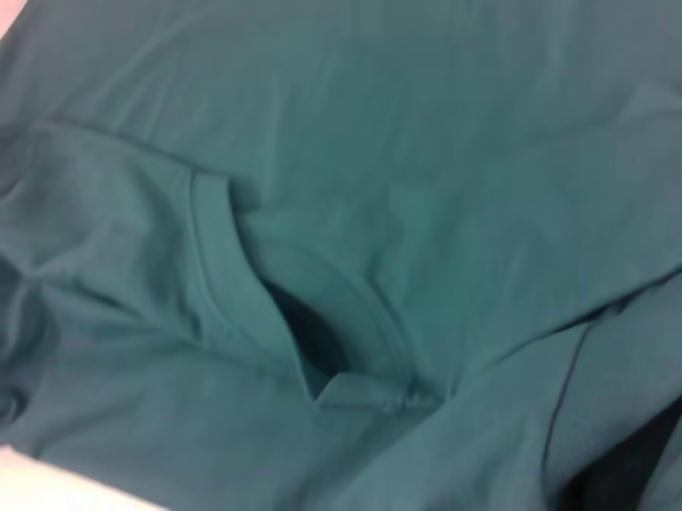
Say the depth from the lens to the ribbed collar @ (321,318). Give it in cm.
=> about 30.4 cm
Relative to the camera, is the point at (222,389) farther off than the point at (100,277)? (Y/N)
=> N
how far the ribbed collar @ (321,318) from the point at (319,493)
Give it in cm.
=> about 7.7 cm
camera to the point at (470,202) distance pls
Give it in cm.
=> about 29.4 cm
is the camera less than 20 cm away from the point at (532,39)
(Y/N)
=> N
